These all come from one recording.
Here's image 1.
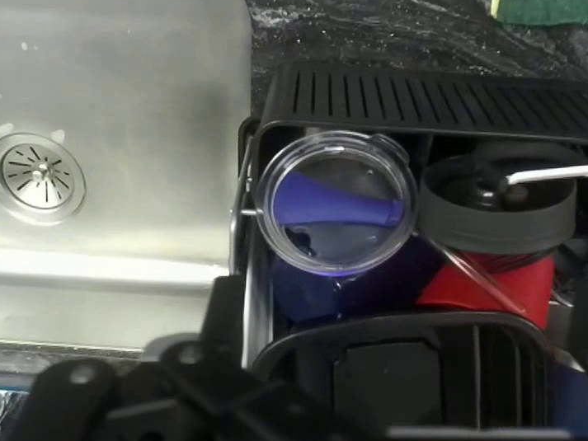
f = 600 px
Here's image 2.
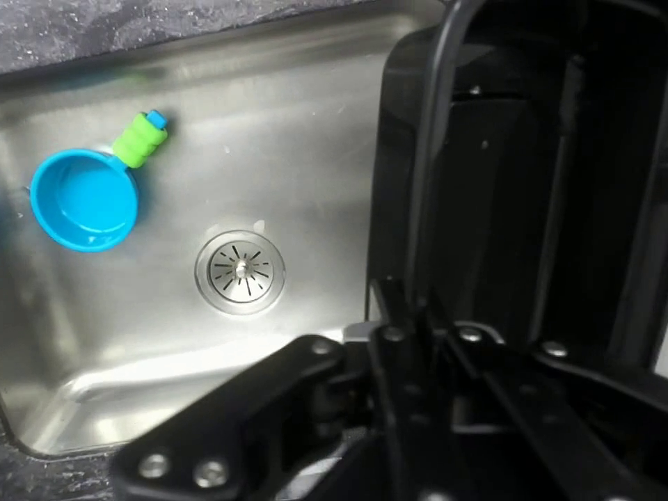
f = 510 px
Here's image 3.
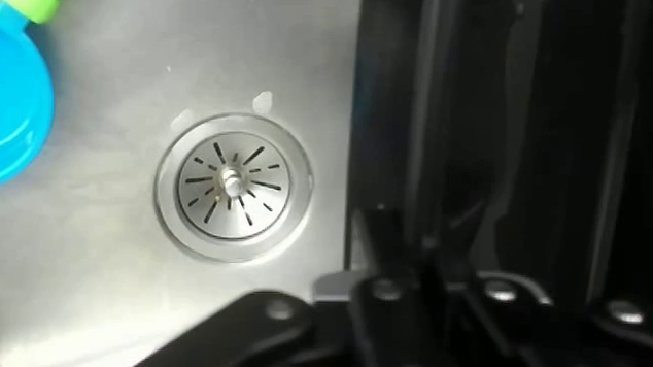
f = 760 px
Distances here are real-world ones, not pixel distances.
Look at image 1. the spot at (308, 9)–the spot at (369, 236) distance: 20.0 cm
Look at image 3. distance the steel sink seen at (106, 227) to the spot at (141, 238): 2.7 cm
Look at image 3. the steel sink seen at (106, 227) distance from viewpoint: 53.5 cm
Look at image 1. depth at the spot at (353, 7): 43.7 cm
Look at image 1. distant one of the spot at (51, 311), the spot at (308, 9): the spot at (51, 311)
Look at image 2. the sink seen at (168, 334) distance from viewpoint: 67.7 cm
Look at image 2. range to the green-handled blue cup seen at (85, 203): 60.2 cm
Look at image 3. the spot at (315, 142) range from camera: 54.5 cm
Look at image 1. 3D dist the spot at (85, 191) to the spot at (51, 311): 14.3 cm
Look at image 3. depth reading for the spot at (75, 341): 56.2 cm
